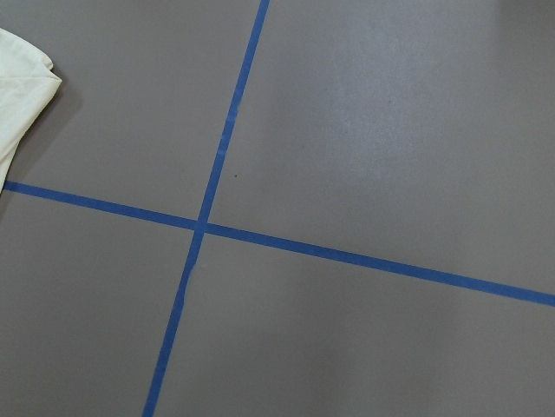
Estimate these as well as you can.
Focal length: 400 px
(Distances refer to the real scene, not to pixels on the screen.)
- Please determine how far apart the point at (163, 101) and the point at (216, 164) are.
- 95 mm
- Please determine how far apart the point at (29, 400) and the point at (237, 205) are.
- 258 mm
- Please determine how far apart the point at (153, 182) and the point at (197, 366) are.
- 182 mm
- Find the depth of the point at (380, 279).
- 365 mm
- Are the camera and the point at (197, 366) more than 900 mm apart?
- No
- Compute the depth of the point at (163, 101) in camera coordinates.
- 427 mm
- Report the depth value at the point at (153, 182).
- 405 mm
